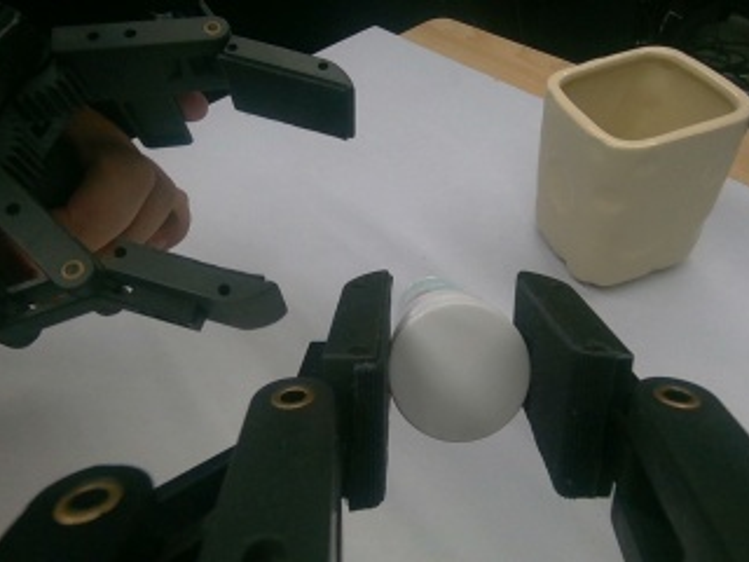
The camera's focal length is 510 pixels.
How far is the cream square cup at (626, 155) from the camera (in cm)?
27.9
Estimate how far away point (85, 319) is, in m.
0.35
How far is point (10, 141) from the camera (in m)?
0.14
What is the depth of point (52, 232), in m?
0.13
